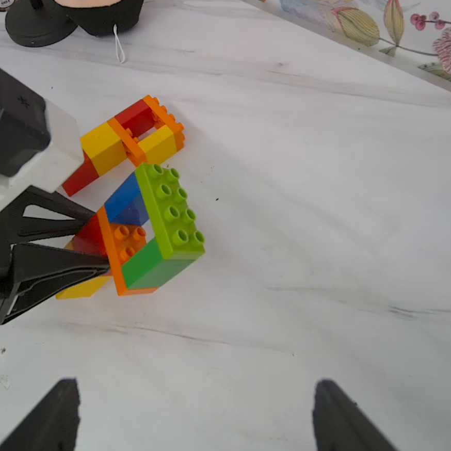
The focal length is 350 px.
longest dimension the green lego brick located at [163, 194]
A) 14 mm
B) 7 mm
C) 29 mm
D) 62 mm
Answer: D) 62 mm
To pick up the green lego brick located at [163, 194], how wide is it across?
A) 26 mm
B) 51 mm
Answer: A) 26 mm
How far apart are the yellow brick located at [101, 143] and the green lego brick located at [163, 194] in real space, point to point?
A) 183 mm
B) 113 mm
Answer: A) 183 mm
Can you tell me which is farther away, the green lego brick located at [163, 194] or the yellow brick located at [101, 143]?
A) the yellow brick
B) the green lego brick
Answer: A) the yellow brick
